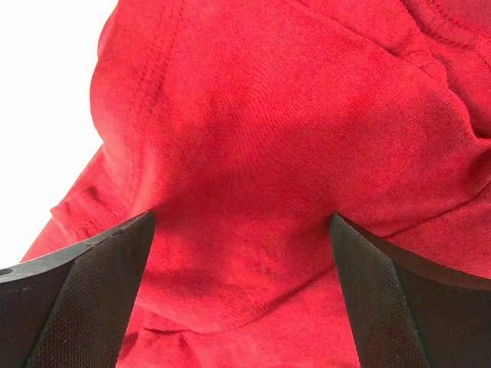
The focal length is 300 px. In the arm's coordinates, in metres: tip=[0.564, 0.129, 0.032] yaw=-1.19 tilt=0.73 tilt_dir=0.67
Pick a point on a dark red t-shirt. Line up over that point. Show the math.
Dark red t-shirt: pixel (253, 118)
Going straight down, the gripper lands at: (240, 220)
Offset right in the picture ~ 0.009 m
Offset up in the picture ~ 0.049 m
Picture right, in the arm's axes = (cos(yaw), sin(yaw)) = (cos(-1.19), sin(-1.19)) = (0.372, -0.928)
Picture up, in the arm's axes = (-sin(yaw), cos(yaw)) = (0.928, 0.372)
Move = offset right * picture right + offset up * picture up = 0.009 * (0.372, -0.928) + 0.049 * (0.928, 0.372) = (0.049, 0.010) m
New position = tip + move = (0.564, 0.129) + (0.049, 0.010) = (0.613, 0.139) m
Length of the move = sqrt(0.049**2 + 0.010**2) = 0.050 m
Lined up before moving (within 0.02 m)? 0.050 >= 0.02, so no
